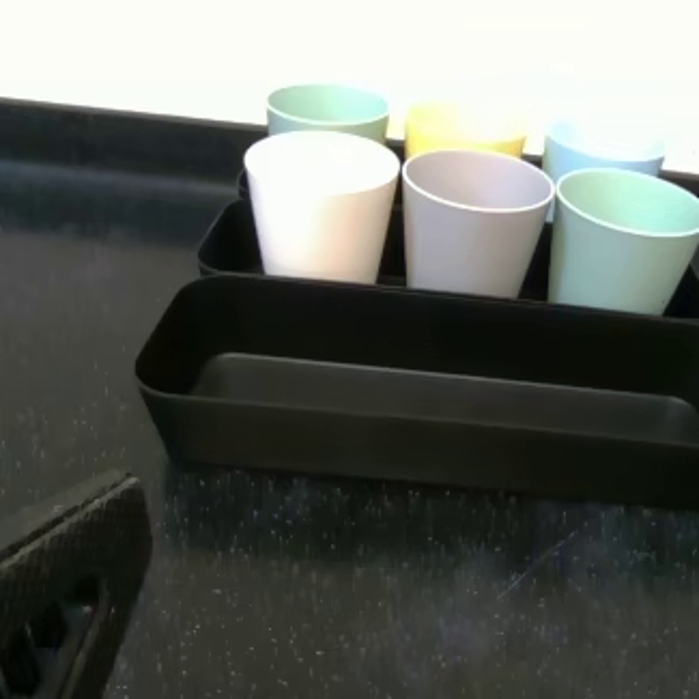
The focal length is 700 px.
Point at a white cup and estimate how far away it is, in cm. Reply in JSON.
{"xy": [321, 173], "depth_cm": 36.7}
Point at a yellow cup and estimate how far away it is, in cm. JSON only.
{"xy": [446, 125], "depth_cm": 42.4}
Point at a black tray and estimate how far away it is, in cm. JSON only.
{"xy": [312, 377], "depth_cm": 33.7}
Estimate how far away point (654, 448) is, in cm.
26.9
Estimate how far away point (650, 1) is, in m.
0.439
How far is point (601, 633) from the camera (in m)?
0.244
